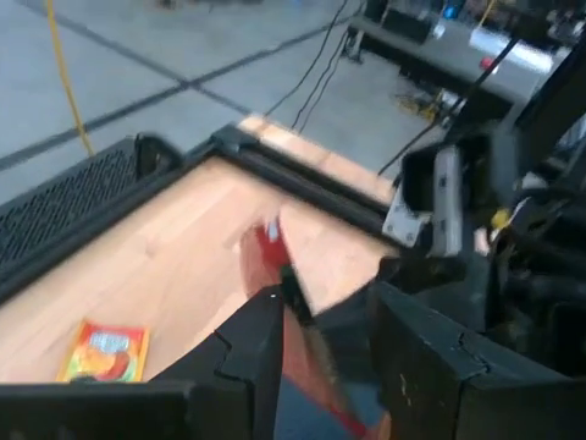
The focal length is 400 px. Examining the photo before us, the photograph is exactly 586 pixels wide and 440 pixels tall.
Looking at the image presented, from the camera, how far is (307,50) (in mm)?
3731

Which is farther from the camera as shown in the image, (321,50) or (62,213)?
(321,50)

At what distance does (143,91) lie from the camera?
7.764 ft

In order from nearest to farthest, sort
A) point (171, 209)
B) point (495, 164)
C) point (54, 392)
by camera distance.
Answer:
point (54, 392)
point (495, 164)
point (171, 209)

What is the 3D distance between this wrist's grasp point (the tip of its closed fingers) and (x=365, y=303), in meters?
0.05

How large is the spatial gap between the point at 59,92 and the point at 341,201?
2141mm

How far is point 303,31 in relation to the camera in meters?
4.12

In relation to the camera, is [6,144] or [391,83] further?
[391,83]

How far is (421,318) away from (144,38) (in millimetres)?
3385

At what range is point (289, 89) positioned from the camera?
9.727 ft

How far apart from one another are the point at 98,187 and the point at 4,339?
0.52 metres

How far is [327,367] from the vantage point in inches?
4.11

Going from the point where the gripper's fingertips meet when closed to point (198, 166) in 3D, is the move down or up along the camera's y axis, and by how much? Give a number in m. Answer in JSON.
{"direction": "up", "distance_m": 0.097}

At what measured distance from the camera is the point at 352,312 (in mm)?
150

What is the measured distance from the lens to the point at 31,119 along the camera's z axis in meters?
1.88

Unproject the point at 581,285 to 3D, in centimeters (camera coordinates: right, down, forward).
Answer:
(12.1, 2.7, 16.6)

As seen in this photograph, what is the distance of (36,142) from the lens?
1769mm

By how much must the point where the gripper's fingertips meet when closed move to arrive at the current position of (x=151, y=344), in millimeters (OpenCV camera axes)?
(-137, 94, 248)

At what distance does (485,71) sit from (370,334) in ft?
3.24

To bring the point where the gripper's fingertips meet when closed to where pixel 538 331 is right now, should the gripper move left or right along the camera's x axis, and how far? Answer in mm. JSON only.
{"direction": "right", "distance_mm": 88}

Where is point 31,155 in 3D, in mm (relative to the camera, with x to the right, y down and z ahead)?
(-1160, -284, 1717)

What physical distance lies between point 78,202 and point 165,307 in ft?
1.52

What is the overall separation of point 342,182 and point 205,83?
2.32 metres

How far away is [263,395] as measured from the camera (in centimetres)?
7.1

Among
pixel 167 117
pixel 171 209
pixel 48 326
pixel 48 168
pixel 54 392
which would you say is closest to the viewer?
pixel 54 392

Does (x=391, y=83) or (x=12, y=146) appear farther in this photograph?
(x=391, y=83)

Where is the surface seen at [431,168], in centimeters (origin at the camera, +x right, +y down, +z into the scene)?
(6.9, -2.6, 19.8)
